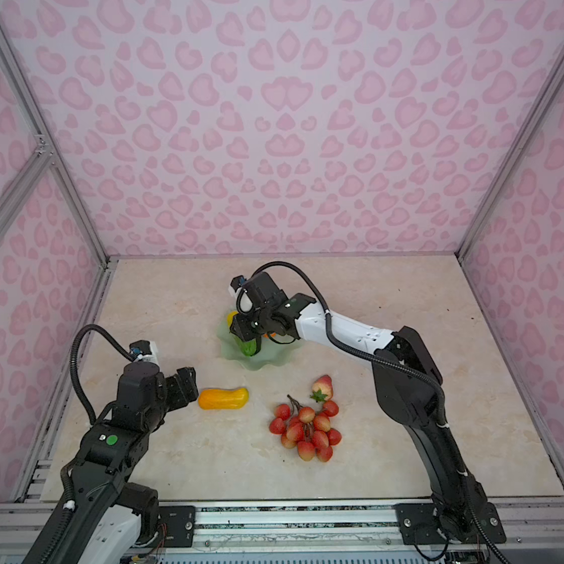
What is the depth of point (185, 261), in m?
1.23
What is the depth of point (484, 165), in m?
1.03
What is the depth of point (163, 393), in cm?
69.4
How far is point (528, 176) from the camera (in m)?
0.97
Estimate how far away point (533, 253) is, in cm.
96.6
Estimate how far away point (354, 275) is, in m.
1.19
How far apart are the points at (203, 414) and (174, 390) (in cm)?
22.1
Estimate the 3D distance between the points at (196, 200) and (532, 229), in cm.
90.8
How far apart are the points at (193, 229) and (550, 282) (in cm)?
97.3
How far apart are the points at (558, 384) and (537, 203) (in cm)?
44.8
